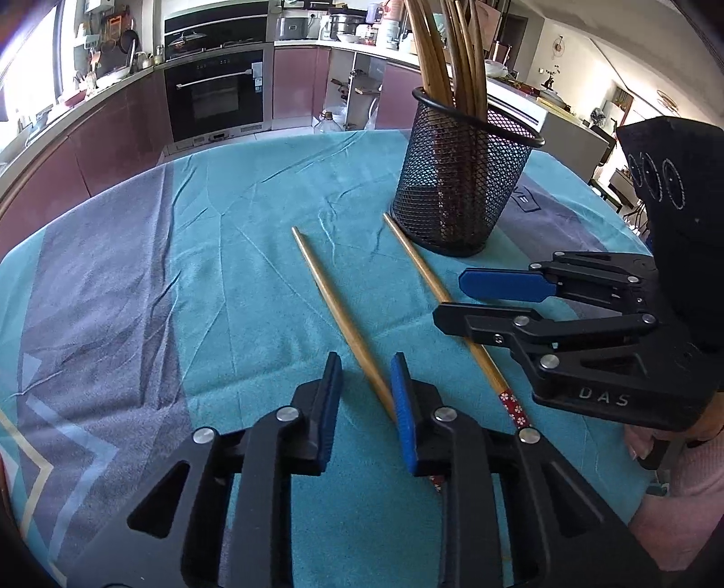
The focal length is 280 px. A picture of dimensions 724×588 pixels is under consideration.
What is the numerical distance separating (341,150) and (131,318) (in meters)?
0.24

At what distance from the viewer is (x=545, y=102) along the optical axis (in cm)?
66.6

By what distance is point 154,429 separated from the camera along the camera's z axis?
9.0cm

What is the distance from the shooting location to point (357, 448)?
106 mm

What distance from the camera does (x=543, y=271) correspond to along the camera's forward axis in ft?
0.45

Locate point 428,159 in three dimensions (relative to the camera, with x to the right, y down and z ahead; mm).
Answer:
(38, -79, 150)

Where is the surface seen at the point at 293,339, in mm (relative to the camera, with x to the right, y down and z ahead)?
(-35, 23, 133)

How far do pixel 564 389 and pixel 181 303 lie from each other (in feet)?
0.60

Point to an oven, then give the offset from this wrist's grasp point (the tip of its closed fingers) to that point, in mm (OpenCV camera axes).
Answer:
[212,99], offset (-1138, -1474, 1346)

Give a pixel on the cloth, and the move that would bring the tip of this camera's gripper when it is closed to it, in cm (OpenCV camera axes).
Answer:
[135, 271], offset (-15.2, -4.8, 0.8)

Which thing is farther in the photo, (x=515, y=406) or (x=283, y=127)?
(x=283, y=127)

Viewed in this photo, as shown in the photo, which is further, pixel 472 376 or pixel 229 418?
pixel 472 376

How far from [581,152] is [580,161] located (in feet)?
0.16

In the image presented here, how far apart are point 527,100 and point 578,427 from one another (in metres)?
0.76

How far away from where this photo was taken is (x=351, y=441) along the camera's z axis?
10.8 cm

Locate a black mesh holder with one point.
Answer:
[457, 181]

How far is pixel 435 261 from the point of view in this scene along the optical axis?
0.18m

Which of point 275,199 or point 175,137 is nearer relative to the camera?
point 275,199

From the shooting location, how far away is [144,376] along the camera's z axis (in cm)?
10.3

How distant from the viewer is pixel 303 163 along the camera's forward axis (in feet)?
0.77
